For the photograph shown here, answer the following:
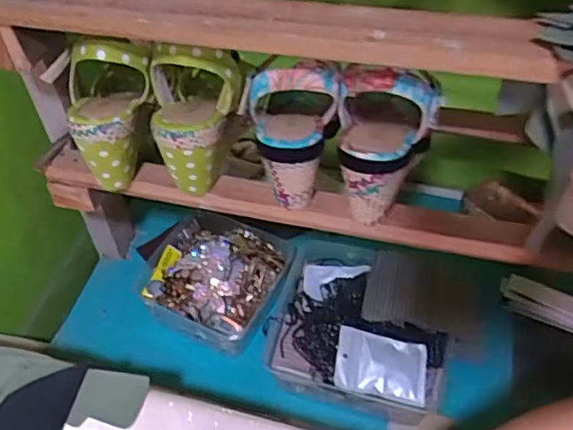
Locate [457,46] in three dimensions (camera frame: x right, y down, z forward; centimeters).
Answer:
(11.3, -11.2, 39.9)

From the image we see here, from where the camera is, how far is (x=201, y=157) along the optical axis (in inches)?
20.78

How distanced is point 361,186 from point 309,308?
0.277m

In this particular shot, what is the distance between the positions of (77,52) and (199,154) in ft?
0.465

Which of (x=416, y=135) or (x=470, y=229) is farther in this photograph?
(x=470, y=229)

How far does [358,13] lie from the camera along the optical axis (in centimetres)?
42.2

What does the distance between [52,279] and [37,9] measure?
0.437 metres

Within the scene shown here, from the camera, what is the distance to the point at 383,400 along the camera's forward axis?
634 mm

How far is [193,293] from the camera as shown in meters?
0.710

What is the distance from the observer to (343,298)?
0.720 m

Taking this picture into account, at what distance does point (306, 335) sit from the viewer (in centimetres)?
69.2

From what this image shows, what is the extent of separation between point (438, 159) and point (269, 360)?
419 millimetres

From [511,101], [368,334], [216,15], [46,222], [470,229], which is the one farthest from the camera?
[46,222]

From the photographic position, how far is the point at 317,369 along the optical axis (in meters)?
0.666

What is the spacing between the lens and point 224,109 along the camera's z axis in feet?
1.757

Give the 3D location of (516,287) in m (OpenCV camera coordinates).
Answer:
(0.282, 0.089, 0.741)

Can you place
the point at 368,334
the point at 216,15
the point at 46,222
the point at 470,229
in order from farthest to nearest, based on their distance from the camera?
the point at 46,222 > the point at 368,334 > the point at 470,229 > the point at 216,15

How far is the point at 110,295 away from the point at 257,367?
0.237 meters

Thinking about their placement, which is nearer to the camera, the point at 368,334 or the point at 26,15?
the point at 26,15

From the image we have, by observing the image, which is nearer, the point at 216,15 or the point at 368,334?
the point at 216,15

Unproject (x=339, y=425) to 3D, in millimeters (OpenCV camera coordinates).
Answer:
(60, 240, 673)

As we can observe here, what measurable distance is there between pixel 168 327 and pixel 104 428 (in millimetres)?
228

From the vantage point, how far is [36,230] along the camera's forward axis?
747mm
